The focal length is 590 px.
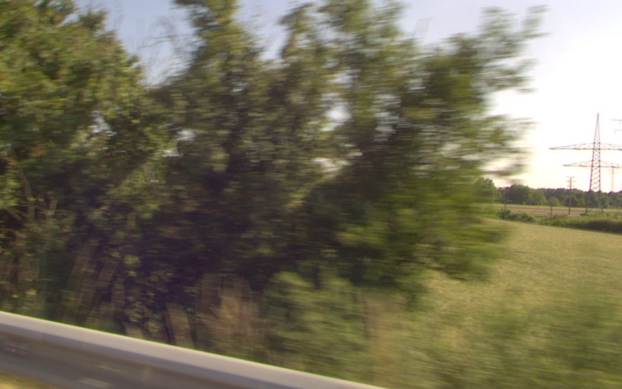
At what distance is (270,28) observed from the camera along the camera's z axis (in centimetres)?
789

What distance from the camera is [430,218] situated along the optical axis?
703cm

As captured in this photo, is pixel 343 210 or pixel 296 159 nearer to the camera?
pixel 343 210

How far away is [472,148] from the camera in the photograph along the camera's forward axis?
6804 millimetres

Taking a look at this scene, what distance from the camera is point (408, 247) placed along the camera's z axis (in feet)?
20.7

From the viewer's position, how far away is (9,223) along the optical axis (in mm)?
11344

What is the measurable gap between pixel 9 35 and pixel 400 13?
700cm

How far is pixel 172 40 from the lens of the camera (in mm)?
7524

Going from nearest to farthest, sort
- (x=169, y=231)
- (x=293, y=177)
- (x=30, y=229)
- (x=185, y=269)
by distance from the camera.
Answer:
1. (x=169, y=231)
2. (x=293, y=177)
3. (x=185, y=269)
4. (x=30, y=229)

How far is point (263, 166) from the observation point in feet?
27.0

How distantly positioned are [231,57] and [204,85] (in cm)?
118

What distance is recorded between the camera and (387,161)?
7.01 meters

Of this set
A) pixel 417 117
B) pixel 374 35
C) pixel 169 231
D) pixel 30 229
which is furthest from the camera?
pixel 30 229

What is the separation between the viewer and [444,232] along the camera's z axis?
20.8ft

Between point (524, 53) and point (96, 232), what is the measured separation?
20.5 feet

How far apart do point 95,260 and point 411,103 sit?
5477mm

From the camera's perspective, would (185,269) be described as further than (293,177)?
Yes

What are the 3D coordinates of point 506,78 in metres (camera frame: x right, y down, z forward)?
(2.05, -1.19, 6.50)

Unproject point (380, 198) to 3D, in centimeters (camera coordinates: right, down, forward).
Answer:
(75, 3, 659)

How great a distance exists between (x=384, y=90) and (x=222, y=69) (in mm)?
2591

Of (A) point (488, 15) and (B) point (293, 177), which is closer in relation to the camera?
(A) point (488, 15)

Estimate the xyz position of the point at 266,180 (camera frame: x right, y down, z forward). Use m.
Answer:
(-0.63, -0.20, 8.37)

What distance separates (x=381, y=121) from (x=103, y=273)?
5141mm
